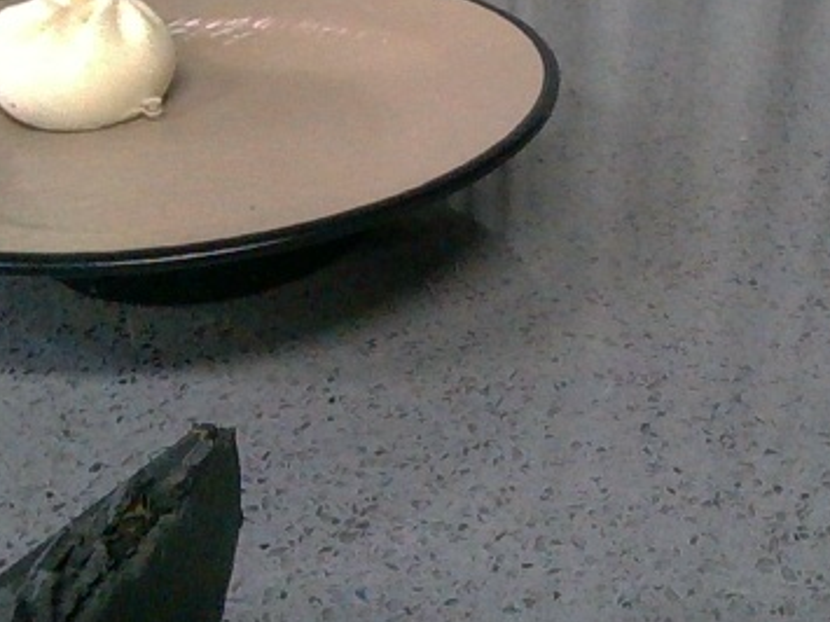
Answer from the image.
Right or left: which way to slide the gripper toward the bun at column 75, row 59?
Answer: Left
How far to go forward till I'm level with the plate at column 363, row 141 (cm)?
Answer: 19.5 cm
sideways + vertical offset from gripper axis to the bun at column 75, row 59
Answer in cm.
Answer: Left 14.4 cm, down 2.2 cm
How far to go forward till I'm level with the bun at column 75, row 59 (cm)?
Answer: 19.4 cm
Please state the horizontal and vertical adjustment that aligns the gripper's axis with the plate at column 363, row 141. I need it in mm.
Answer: Left 59 mm, down 49 mm
